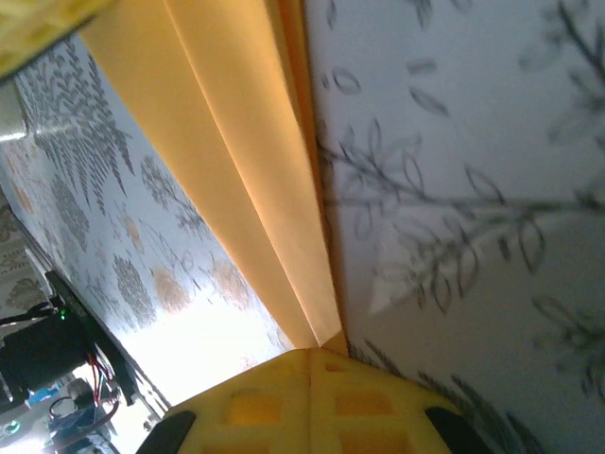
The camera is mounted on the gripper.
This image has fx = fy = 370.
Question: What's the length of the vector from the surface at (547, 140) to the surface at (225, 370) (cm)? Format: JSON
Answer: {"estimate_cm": 13.7}

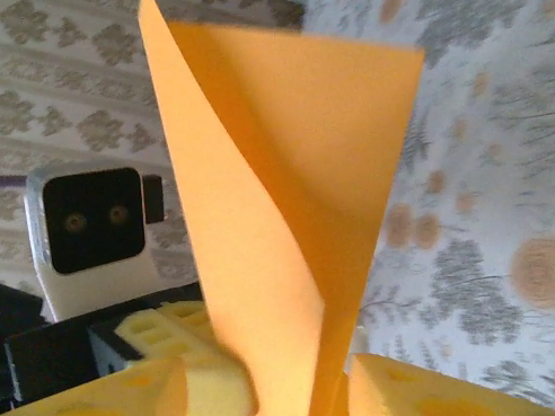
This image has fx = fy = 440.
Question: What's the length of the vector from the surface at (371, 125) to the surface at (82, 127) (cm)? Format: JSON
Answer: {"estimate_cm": 69.2}

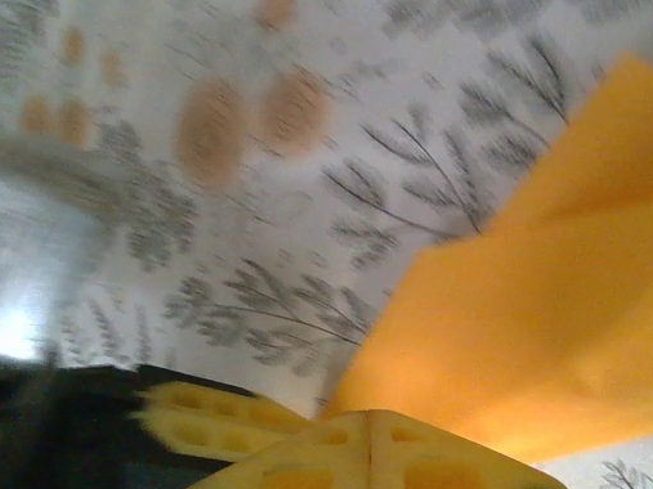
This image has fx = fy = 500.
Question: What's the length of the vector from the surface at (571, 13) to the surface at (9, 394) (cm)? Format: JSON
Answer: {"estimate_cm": 17.2}

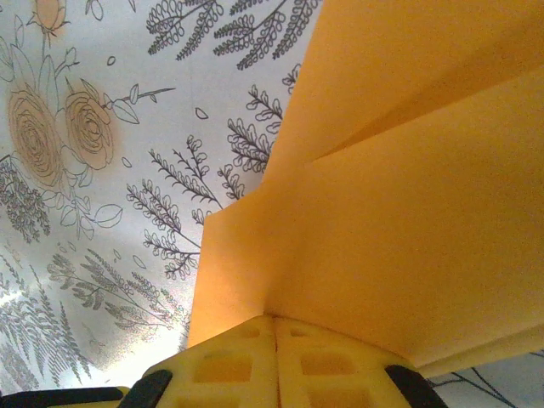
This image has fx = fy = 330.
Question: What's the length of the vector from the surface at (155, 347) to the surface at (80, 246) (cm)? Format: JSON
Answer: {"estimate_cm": 5.4}

